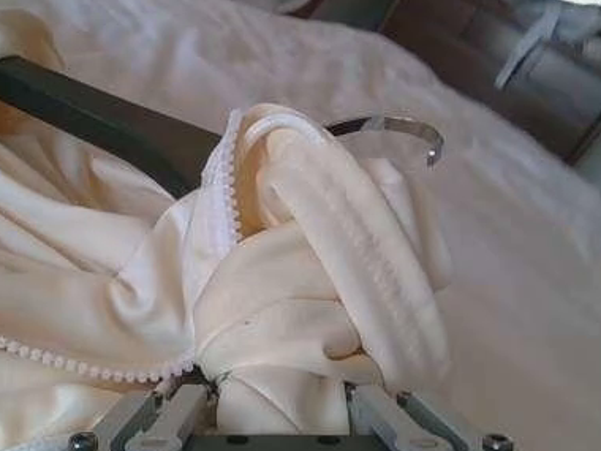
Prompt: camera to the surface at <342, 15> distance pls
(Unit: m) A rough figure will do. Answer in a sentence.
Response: The camera sees the surface at <342, 15> at a depth of 3.3 m.

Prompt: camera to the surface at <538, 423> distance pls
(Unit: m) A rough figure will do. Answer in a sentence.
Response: The camera sees the surface at <538, 423> at a depth of 0.4 m.

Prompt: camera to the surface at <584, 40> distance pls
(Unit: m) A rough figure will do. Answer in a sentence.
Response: The camera sees the surface at <584, 40> at a depth of 2.9 m.

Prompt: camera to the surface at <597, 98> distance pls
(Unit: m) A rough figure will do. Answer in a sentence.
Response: The camera sees the surface at <597, 98> at a depth of 2.8 m.

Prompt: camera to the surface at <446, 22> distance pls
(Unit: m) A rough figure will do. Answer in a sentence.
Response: The camera sees the surface at <446, 22> at a depth of 3.1 m.

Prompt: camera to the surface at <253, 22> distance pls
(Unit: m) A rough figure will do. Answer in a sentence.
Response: The camera sees the surface at <253, 22> at a depth of 1.1 m.

